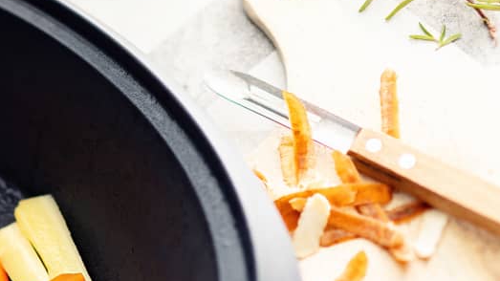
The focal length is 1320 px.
How much jaw opening does the rosemary sprig at (436,39) require? 0.7 in
From end to end, how long is the rosemary sprig at (436,39)? 1.3 in
Find the distance between the rosemary sprig at (436,39) and the camera. 33.5 in
